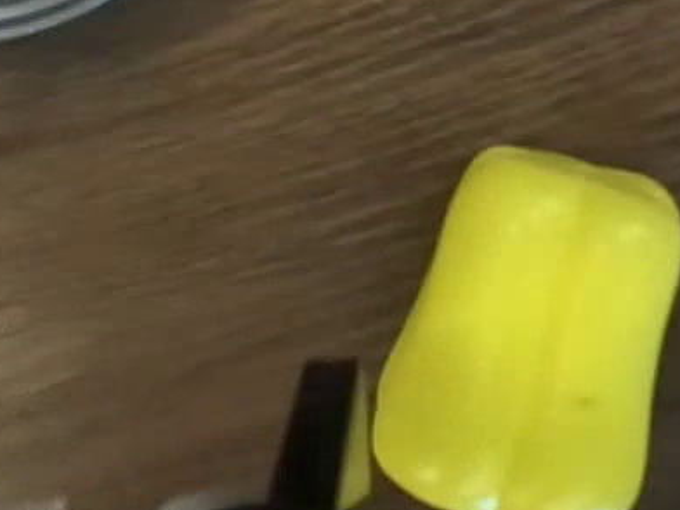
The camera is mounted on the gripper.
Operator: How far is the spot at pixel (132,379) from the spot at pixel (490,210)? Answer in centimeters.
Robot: 8.6 centimeters.
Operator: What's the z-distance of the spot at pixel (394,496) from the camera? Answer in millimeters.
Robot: 250 millimeters.
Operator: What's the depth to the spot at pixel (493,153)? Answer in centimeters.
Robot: 21.0 centimeters.
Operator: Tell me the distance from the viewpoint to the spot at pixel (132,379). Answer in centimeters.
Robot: 25.2 centimeters.
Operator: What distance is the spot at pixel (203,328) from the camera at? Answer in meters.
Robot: 0.246 meters.
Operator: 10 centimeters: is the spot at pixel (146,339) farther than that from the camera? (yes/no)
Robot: Yes.
